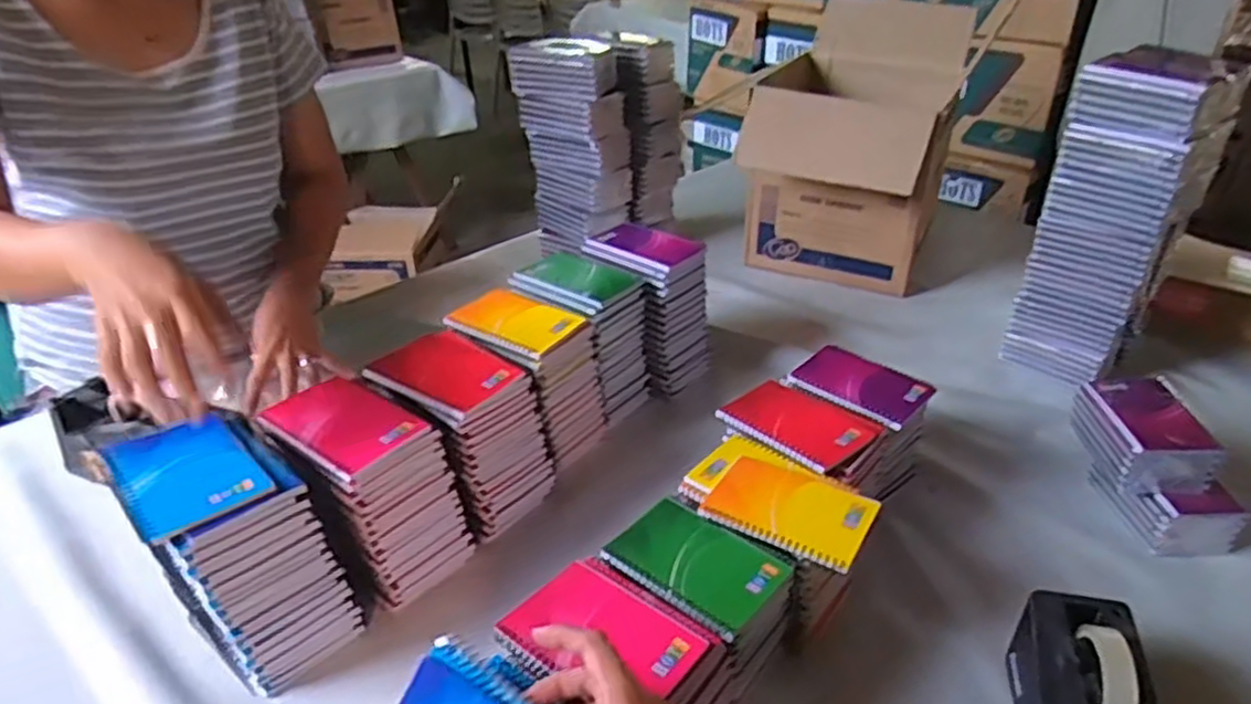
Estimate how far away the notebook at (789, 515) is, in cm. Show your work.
Edge pixels: (720, 479), (864, 541)
True span ~ 13.2 cm
Span in pixels = sqrt((864 - 720)**2 + (541 - 479)**2) = 157 px
Focal length ~ 750 px
Depth = focal length * true span / span in pixels = 750 * 13.2 / 157 = 63.1 cm
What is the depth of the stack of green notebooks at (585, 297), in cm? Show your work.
Edge pixels: (543, 257), (644, 401)
True span ~ 21.8 cm
Span in pixels = sqrt((644 - 543)**2 + (401 - 257)**2) = 176 px
Depth = focal length * true span / span in pixels = 750 * 21.8 / 176 = 92.9 cm
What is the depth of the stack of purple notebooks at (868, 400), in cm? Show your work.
Edge pixels: (783, 381), (919, 435)
True span ~ 16.2 cm
Span in pixels = sqrt((919 - 783)**2 + (435 - 381)**2) = 146 px
Depth = focal length * true span / span in pixels = 750 * 16.2 / 146 = 83.2 cm
